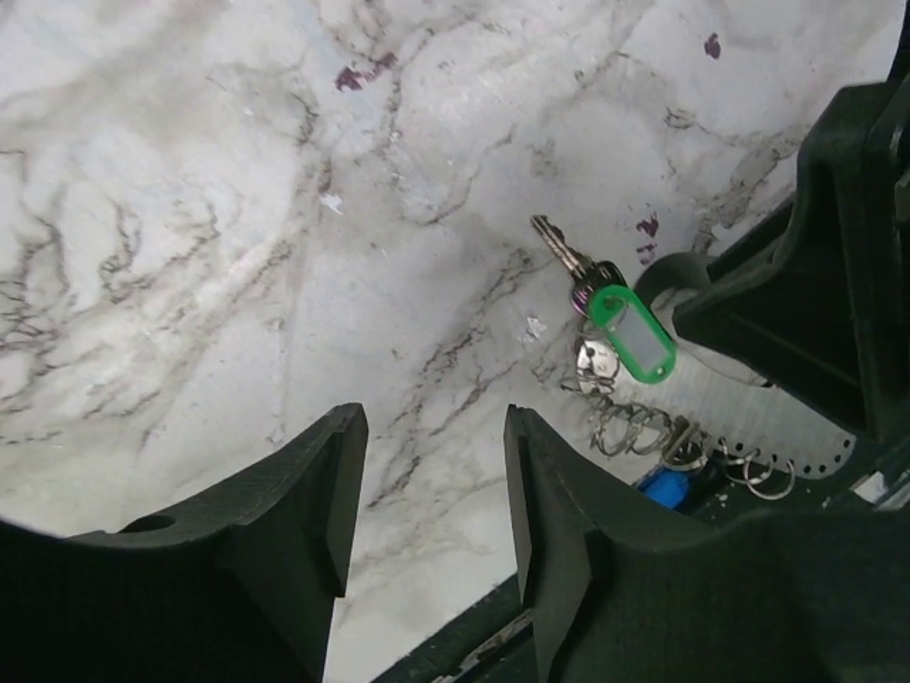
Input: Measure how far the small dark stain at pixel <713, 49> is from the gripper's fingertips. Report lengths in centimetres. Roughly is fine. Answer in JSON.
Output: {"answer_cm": 20}
